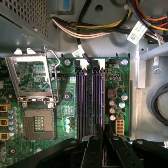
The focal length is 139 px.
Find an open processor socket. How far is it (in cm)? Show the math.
Pixel: (39, 123)
Opposite edges: (24, 124), (54, 124)
Span in pixels = 54 - 24 = 30 px
Physical span ~ 3.9 cm
Depth = focal length * physical span / span in pixels = 139 * 3.9 / 30 = 18.1 cm
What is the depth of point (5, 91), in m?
0.179
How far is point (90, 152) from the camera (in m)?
0.088
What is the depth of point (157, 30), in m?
0.154
